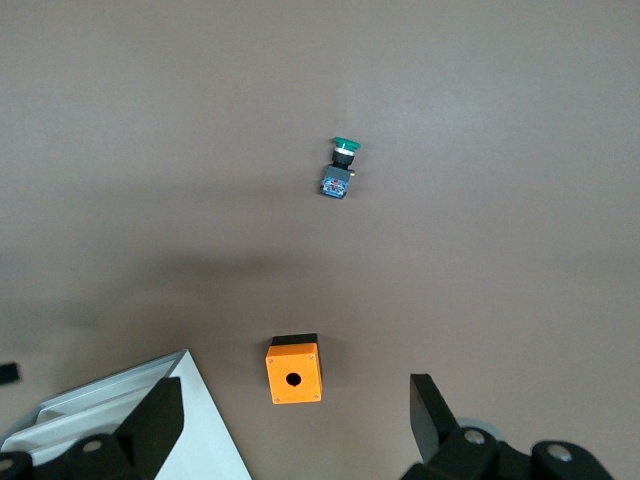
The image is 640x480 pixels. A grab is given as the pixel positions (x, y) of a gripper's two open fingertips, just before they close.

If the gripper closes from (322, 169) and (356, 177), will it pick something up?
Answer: Yes

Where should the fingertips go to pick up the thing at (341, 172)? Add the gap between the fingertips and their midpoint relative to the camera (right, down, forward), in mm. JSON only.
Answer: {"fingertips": [[320, 162], [361, 174]], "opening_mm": 58, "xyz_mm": [26, -102, 539]}

